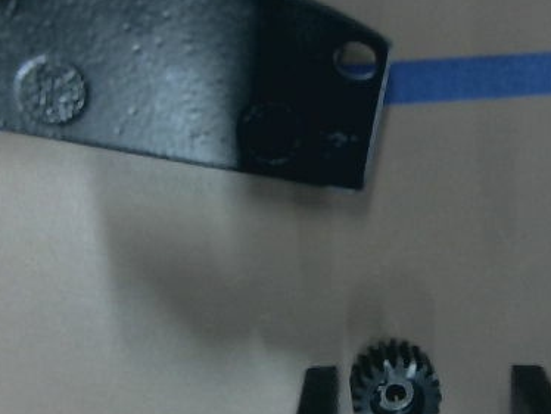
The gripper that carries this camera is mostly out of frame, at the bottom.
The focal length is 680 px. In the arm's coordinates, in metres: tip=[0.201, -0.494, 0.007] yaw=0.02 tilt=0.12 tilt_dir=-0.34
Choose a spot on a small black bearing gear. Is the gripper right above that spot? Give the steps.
Small black bearing gear: at (394, 380)
Where the gripper would land: (418, 393)
Error right in the picture ≈ -0.006 m
Error up in the picture ≈ 0.003 m
Picture right, in the arm's axes = (cos(yaw), sin(yaw)) = (cos(0.02), sin(0.02)) = (1.000, 0.020)
Picture up, in the arm's axes = (-sin(yaw), cos(yaw)) = (-0.020, 1.000)
Move = error right * picture right + error up * picture up = -0.006 * (1.000, 0.020) + 0.003 * (-0.020, 1.000) = (-0.006, 0.003) m
Goal = tip + move = (0.201, -0.494) + (-0.006, 0.003) = (0.195, -0.491) m
Distance to move = sqrt((-0.006)^2 + 0.003^2) = 0.007 m
Lined up (within 0.02 m)? 0.007 < 0.02, so yes
